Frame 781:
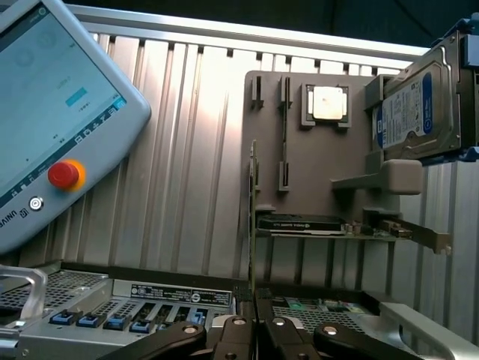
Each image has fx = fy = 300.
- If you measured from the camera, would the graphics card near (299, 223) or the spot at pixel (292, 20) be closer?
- The graphics card near (299, 223).
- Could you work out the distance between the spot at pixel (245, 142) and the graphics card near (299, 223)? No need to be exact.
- 133 mm.
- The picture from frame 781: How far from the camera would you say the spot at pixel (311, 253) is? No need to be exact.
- 384 mm.
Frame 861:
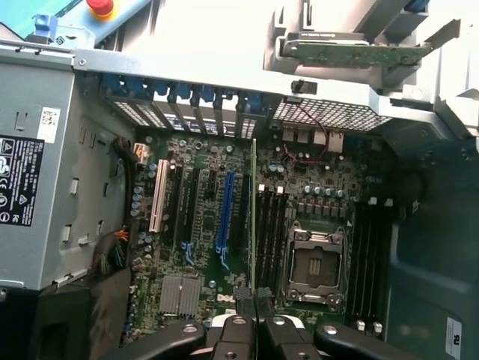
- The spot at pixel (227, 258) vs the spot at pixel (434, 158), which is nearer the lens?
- The spot at pixel (434, 158).
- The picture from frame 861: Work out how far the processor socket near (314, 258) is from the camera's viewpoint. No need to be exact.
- 360 mm.
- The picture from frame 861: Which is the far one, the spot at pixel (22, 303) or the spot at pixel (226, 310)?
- The spot at pixel (226, 310).
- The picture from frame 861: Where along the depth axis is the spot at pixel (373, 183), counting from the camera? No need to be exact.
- 370 mm.
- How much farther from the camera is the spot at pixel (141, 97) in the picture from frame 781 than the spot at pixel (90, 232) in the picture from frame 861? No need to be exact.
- 69 mm.
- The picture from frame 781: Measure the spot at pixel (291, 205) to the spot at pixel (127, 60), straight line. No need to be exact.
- 289 mm.
